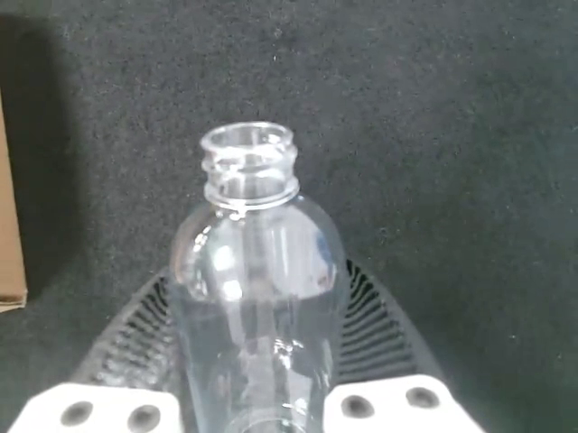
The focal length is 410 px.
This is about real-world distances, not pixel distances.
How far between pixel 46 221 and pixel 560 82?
249mm

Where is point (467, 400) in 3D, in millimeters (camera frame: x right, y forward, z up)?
(74, 165, -76)

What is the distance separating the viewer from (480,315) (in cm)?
17.3

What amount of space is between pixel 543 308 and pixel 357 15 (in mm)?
161

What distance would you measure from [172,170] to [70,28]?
0.097 metres

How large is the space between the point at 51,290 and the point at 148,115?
91 millimetres

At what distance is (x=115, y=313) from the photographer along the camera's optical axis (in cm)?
17.7

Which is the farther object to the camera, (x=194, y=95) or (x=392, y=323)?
(x=194, y=95)

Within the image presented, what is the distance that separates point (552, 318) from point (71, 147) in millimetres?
227

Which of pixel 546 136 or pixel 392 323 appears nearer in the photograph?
pixel 392 323

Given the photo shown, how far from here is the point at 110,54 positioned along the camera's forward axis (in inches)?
8.11

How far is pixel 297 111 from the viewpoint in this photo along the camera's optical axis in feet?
0.641

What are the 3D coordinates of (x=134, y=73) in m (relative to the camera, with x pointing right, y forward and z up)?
(-0.074, 0.203, 0.068)

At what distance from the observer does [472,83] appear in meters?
0.196

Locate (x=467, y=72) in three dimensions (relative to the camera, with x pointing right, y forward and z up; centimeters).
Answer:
(8.8, 19.7, 6.7)

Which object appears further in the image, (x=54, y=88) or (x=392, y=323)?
(x=54, y=88)

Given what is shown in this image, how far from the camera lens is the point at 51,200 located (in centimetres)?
18.9

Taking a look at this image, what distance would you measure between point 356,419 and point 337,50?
0.567 feet

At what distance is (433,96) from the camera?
0.640 feet

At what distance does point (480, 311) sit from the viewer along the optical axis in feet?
0.568

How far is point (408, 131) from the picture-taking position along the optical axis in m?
0.192
